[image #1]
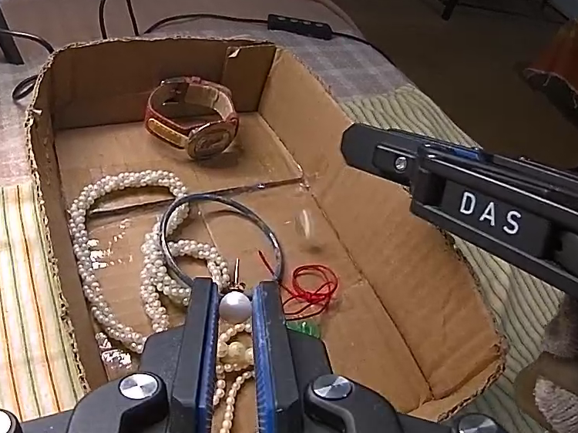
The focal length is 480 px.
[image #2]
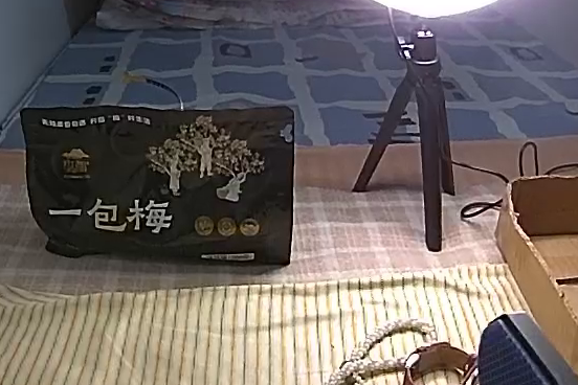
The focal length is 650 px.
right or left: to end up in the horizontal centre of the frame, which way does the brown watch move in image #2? Left.
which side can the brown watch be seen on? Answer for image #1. Left.
